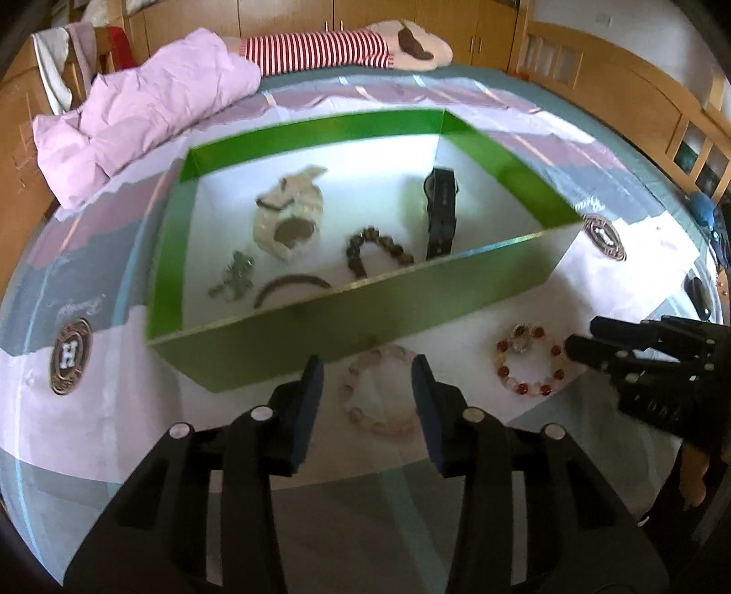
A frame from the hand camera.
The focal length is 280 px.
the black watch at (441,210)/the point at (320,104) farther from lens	the point at (320,104)
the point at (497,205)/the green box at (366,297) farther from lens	the point at (497,205)
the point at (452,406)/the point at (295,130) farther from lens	the point at (295,130)
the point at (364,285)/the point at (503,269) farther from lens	the point at (503,269)
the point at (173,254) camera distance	14.3 centimetres
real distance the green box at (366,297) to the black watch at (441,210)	12.3 centimetres
